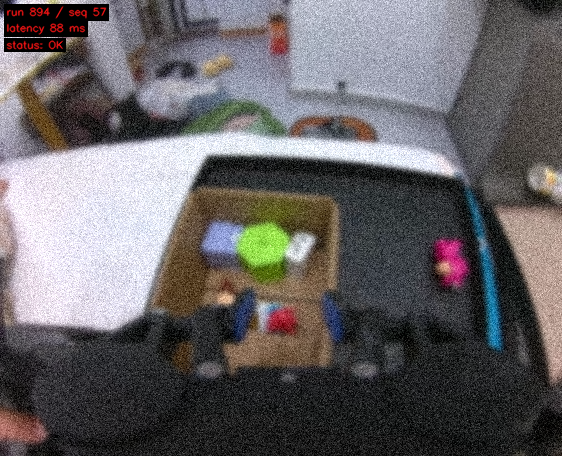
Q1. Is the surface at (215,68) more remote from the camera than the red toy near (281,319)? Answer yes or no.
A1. yes

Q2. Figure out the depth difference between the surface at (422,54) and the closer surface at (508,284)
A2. approximately 643 mm

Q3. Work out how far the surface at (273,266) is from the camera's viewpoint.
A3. approximately 277 mm

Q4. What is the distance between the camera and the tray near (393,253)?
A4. approximately 333 mm

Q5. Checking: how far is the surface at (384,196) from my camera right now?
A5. approximately 378 mm

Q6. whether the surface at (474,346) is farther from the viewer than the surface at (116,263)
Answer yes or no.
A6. no

